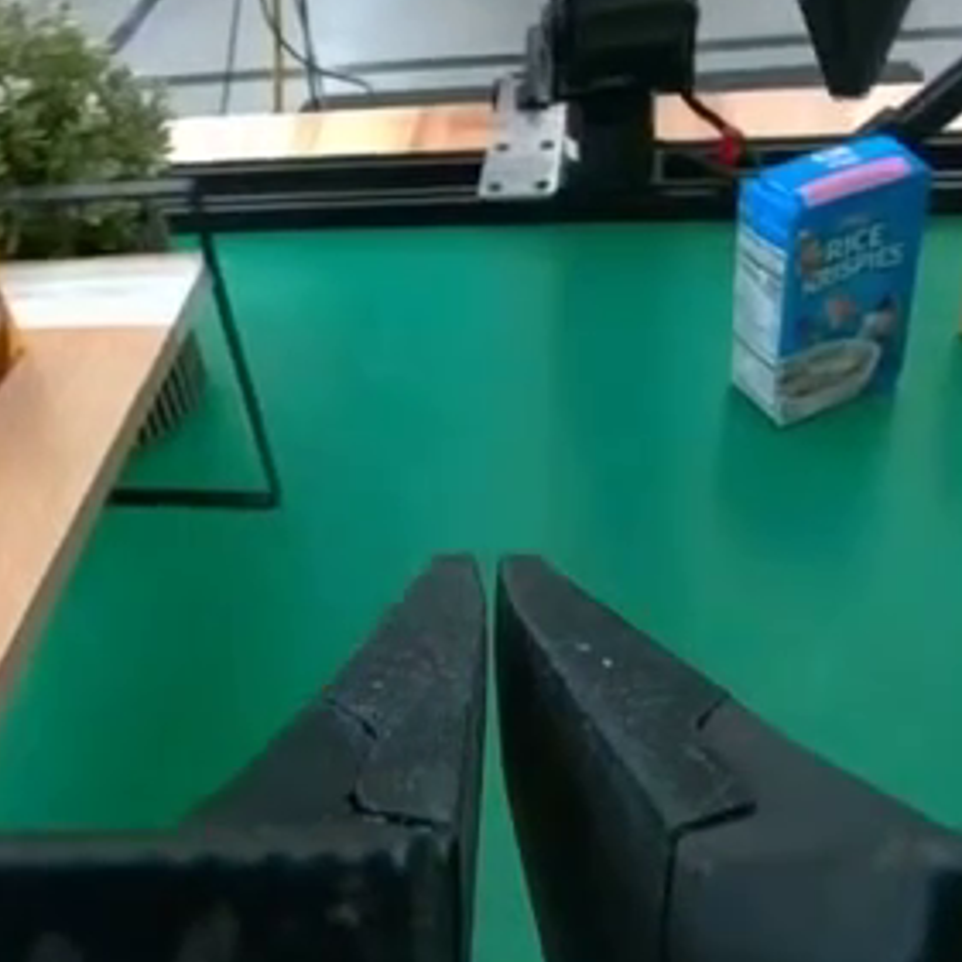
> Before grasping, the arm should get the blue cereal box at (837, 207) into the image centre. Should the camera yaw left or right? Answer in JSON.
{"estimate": "right"}
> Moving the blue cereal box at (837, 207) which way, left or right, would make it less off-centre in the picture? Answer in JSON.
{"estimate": "left"}
